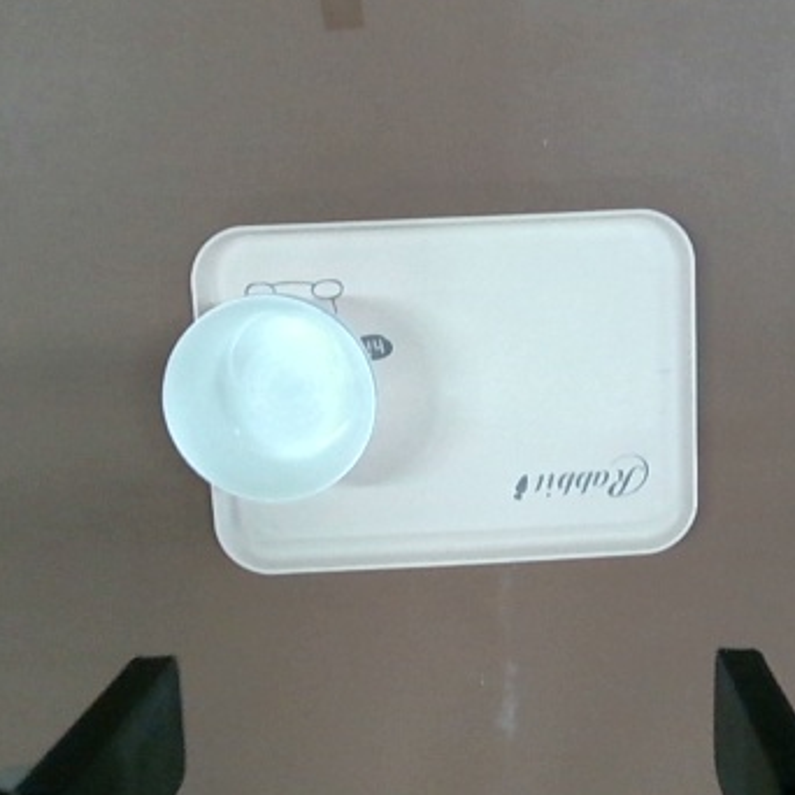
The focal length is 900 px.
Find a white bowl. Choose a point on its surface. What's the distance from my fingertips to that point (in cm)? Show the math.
Where the fingertips would meet: pixel (452, 669), depth ≈ 16.4 cm
White bowl: pixel (266, 387), depth ≈ 54.6 cm
Ahead = object depth - fingertip depth = 54.6 - 16.4 = 38.2 cm
Right of the fingertips ≈ -13.7 cm
Down from the fingertips ≈ -2.7 cm
Total distance = sqrt(ahead^2 + right^2 + down^2) = sqrt(38.2^2 + (-13.7)^2 + (-2.7)^2) = 40.7 cm
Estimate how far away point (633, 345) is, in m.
0.566
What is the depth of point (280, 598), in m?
0.586
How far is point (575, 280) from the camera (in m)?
0.558
